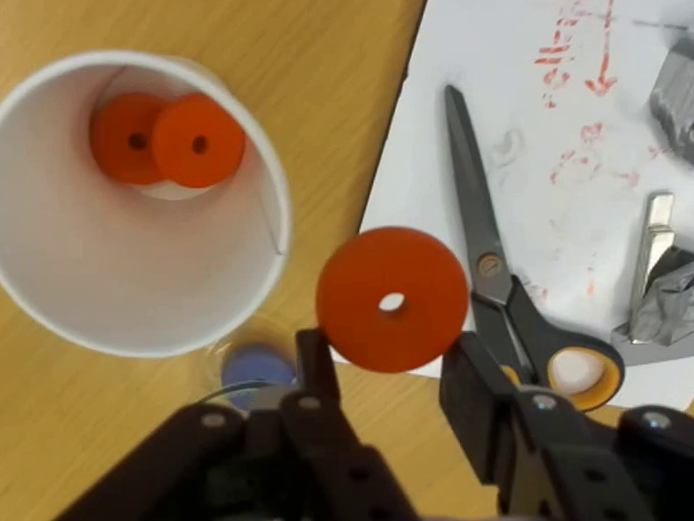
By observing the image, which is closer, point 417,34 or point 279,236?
point 279,236

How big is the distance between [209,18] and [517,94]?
12.8 centimetres

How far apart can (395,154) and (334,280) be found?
5.21 inches

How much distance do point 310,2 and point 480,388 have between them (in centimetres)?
17.7

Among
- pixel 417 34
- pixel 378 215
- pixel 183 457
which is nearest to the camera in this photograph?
pixel 183 457

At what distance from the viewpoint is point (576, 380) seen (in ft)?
1.098

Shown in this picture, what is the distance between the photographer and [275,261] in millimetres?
182

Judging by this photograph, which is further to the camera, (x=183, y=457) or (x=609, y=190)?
(x=609, y=190)

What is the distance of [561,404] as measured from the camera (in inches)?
5.19

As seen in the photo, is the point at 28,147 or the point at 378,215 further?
the point at 378,215

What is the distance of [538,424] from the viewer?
0.401 feet

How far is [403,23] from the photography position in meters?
0.265

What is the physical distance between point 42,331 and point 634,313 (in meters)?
0.283

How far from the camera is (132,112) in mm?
251

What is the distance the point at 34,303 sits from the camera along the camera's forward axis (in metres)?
0.180

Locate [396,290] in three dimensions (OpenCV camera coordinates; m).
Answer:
(0.012, 0.008, 0.164)

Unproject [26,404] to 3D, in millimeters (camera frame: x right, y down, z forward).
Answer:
(-164, 74, 316)

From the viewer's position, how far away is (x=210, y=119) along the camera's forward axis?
0.250 m

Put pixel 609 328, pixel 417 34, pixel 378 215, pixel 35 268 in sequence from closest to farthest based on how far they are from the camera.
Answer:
pixel 35 268 < pixel 417 34 < pixel 378 215 < pixel 609 328

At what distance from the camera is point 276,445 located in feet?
0.391

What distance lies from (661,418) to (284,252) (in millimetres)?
98

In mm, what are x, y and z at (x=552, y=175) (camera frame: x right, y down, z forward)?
(88, -37, 297)

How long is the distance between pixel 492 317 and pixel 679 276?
82 mm
